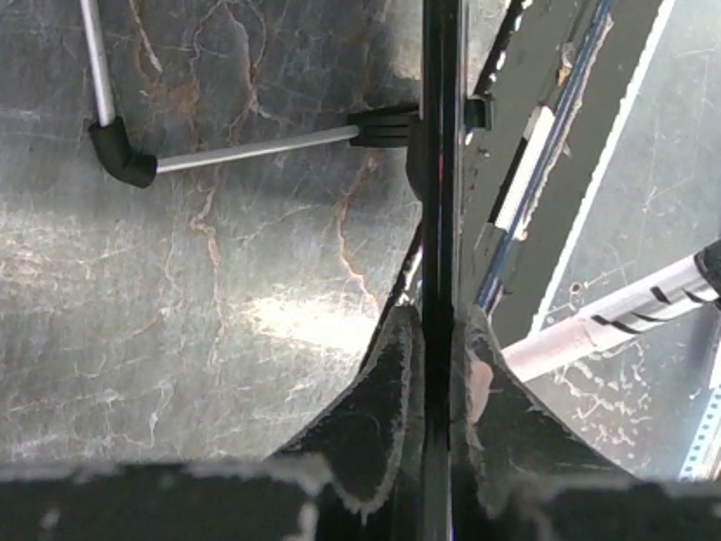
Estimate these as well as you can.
**Question:** Looking at this photo, what's the depth of the point at (x=497, y=303)?
**Answer:** 41.1 cm

**Question:** Checking: how far is the point at (x=508, y=63) from my camera right now?
**Answer:** 36.2 cm

**Question:** How far apart, point to point, are the point at (x=565, y=126) and the point at (x=497, y=303)?
**Answer:** 10.5 cm

**Question:** Say the depth of the point at (x=565, y=126).
**Answer:** 40.3 cm

**Question:** Depth to the point at (x=541, y=80), please.
**Answer:** 38.3 cm

